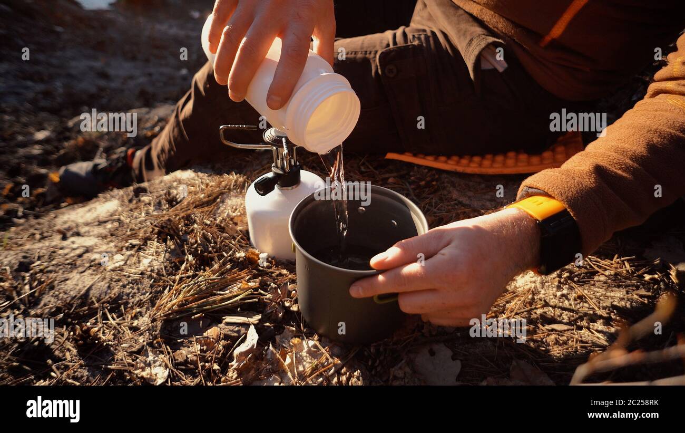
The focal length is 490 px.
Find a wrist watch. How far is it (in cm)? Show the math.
Pixel: (552, 231)
Edge pixels: (538, 195), (565, 265)
Size in the image = sqrt((565 - 538)**2 + (265 - 195)**2) = 75 px
Real size ~ 6.3 cm
Depth = focal length * real size / size in the image = 490 * 6.3 / 75 = 41.2 cm
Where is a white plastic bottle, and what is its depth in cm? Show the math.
Pixel: (307, 101)
Edge pixels: (202, 36), (351, 132)
Size in the image = sqrt((351 - 202)**2 + (132 - 36)**2) = 177 px
Real size ~ 14.8 cm
Depth = focal length * real size / size in the image = 490 * 14.8 / 177 = 41.0 cm
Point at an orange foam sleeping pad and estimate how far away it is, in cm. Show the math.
Pixel: (500, 160)
Edge pixels: (387, 158), (581, 148)
Size in the image = sqrt((581 - 387)**2 + (158 - 148)**2) = 194 px
Real size ~ 25.1 cm
Depth = focal length * real size / size in the image = 490 * 25.1 / 194 = 63.4 cm
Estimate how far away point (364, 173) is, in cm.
67.4
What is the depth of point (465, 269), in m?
0.379
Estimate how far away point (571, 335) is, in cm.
46.6
